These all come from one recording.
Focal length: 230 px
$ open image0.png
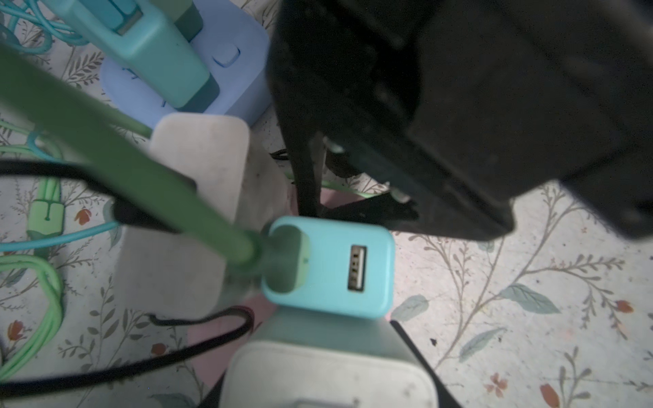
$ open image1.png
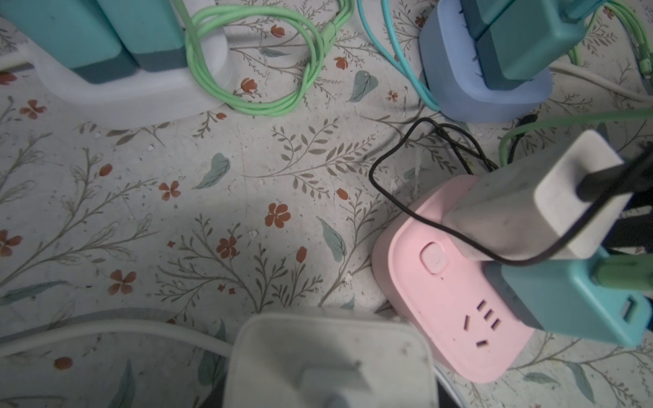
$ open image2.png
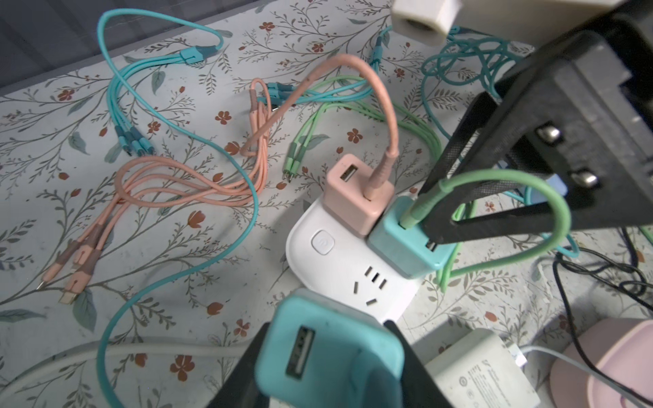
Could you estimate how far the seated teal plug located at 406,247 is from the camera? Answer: 12.8cm
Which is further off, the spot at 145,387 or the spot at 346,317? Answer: The spot at 145,387
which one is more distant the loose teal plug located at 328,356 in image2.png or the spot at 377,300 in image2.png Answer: The spot at 377,300 in image2.png
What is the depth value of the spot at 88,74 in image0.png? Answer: 19.0cm
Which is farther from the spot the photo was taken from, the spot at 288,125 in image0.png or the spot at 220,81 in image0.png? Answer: The spot at 220,81 in image0.png
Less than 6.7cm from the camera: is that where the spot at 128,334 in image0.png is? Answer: No
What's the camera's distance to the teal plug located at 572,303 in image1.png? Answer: 10.4cm
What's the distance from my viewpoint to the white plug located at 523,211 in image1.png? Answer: 9.0cm
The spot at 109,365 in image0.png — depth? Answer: 14.2cm
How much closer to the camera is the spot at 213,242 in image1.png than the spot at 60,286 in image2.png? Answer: 3.9cm
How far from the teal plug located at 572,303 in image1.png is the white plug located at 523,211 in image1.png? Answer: 5.4cm
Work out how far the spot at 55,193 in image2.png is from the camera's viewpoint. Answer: 21.0cm
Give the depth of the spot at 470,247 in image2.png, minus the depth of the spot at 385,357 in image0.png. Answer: 15.6cm
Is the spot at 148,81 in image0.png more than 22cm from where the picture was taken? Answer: No
